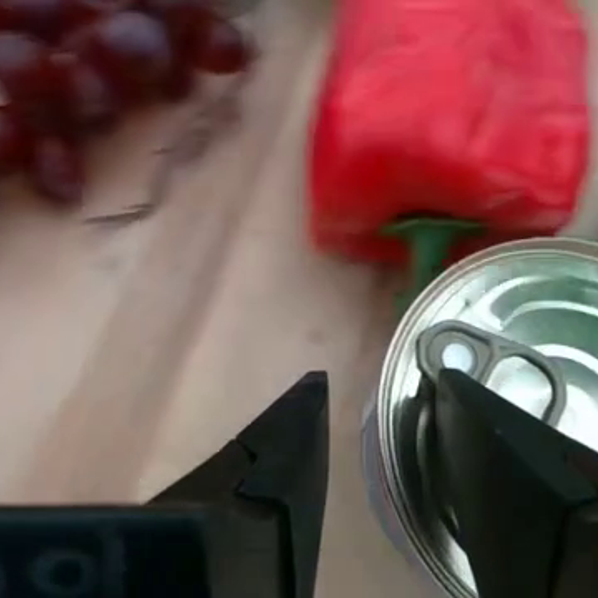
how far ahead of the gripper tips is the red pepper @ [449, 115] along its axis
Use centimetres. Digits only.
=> 1.5
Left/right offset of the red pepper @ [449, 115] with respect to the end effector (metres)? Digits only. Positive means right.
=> 0.013
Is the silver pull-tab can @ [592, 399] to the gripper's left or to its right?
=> right
